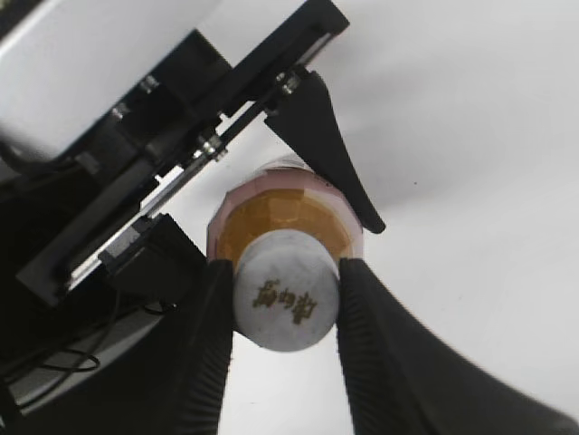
Which way should you move, and how far in each direction, so you point directly at the white cap at 287,290? Left 0.0 inches and up 0.2 inches
